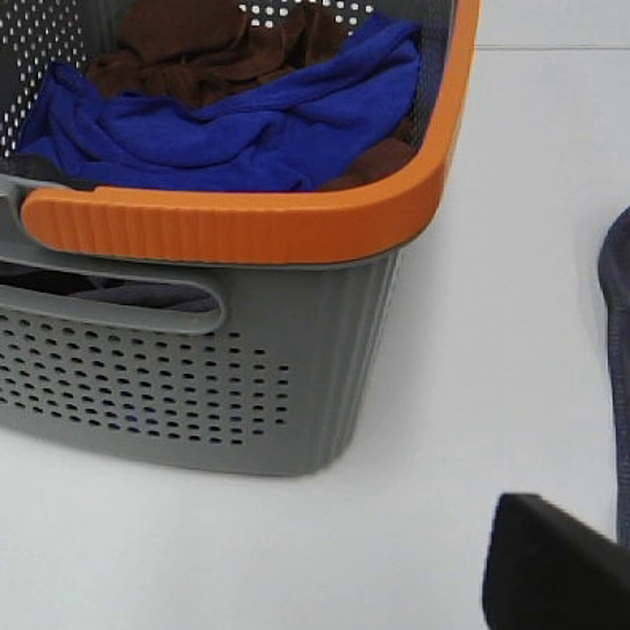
Input: how far is the blue cloth at [291, 134] off the gripper line vertically in the hand cam
Measure in cm. Answer in JSON. Count down as positive.
Output: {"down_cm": -2.0}
Input: Is the blue cloth at [291, 134] right of the gripper or left of it? Answer in JSON.
Output: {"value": "right"}
Input: gripper pushed 10 cm where it points... still short of the perforated basket at [245, 385]? Answer in JSON.
Output: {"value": true}
Input: How much lateral travel brings the tool tip in line with the perforated basket at [245, 385]? Measure in cm. Answer in JSON. Use signs: + is right.
Output: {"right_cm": 1.9}
Input: How far in the gripper's pointing direction does the blue cloth at [291, 134] lie beyond the fingertips? Measure in cm. Answer in JSON.
Output: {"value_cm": 42.9}
